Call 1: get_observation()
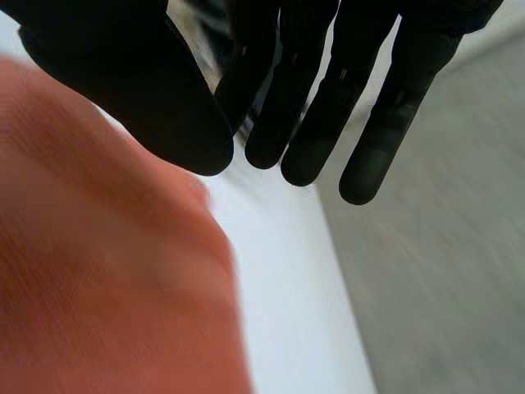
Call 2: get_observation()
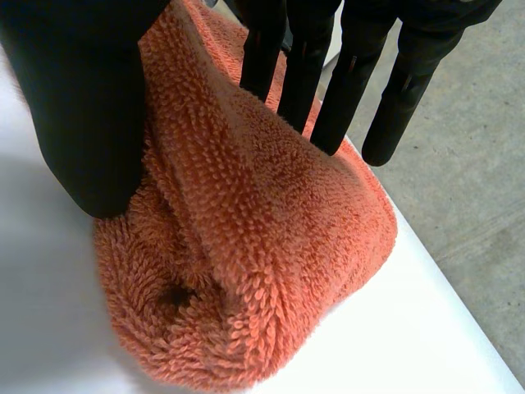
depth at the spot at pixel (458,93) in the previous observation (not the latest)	29 inches
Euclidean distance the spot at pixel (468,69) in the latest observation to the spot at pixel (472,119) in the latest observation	4 inches
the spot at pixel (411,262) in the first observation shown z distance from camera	24 inches
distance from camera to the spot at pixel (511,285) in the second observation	20 inches
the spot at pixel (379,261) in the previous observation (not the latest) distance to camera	26 inches
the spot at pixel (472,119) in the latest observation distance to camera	24 inches
